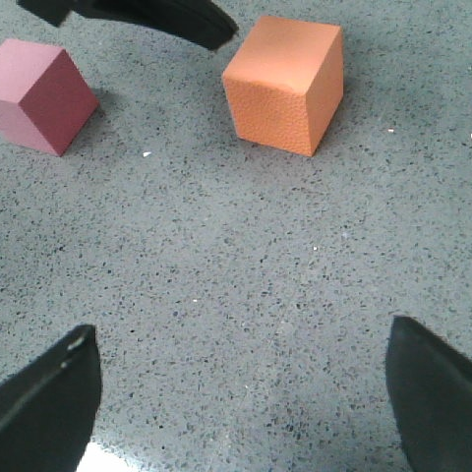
100 millimetres forward along the gripper axis — would that still leave it short of the pink cube at (29, 88)? -> yes
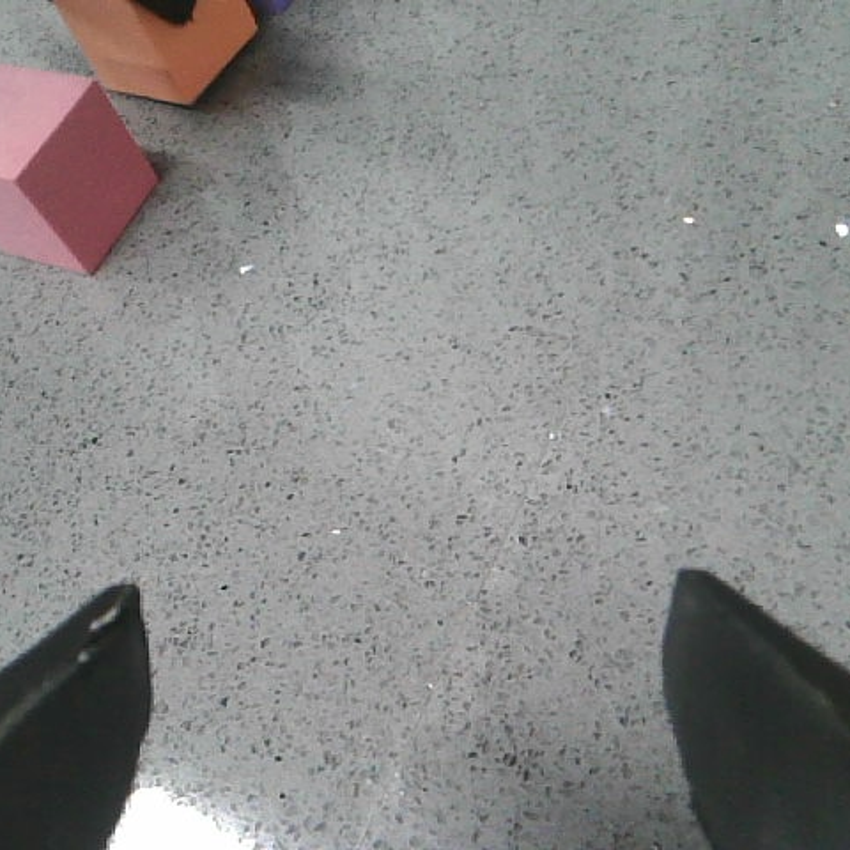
200 millimetres forward along the gripper axis — would that still leave it short of the orange cube at (144, 54)? -> yes
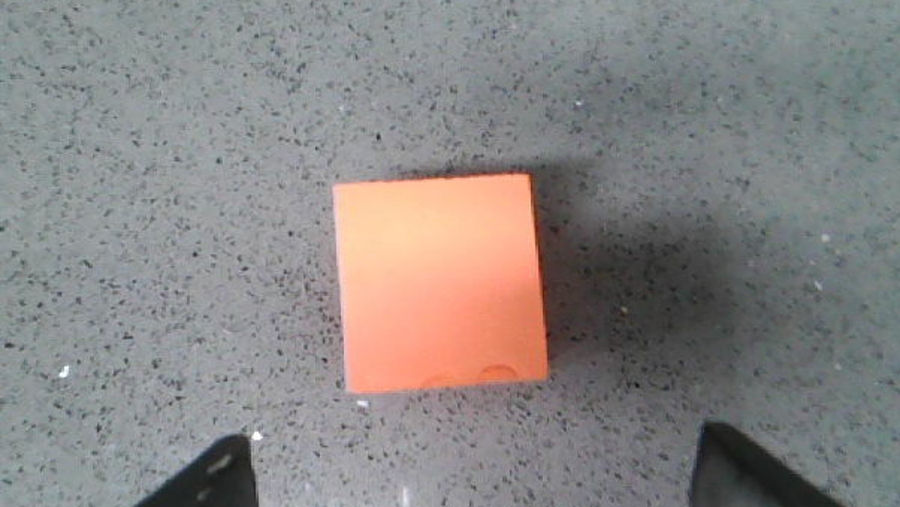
80 millimetres forward along the gripper axis — would that still leave it short of the orange cube? -> yes
